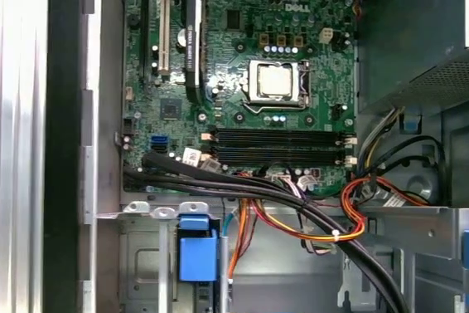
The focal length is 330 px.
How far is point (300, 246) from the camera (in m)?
0.362
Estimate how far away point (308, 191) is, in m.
0.342
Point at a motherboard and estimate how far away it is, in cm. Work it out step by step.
Location: (239, 86)
Opposite edges: (124, 97), (353, 97)
Apparent size = 353 - 124 = 229 px
True size ≈ 24.1 cm
Depth = focal length · true size / apparent size = 330 · 24.1 / 229 = 34.7 cm
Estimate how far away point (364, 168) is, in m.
0.341
